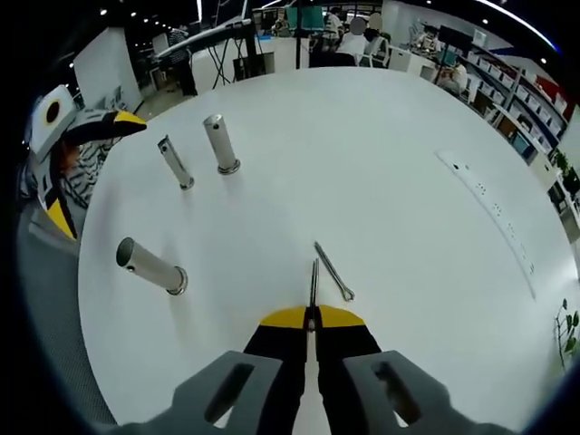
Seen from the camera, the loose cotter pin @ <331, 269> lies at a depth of 13.9cm.
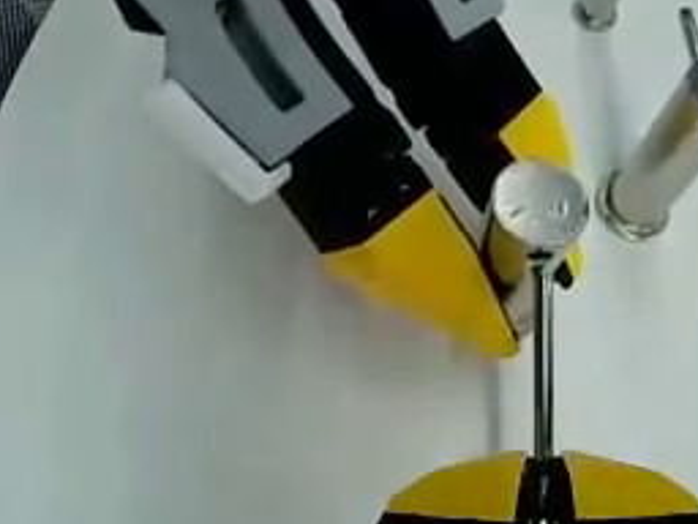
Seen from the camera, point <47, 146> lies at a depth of 19.4cm.
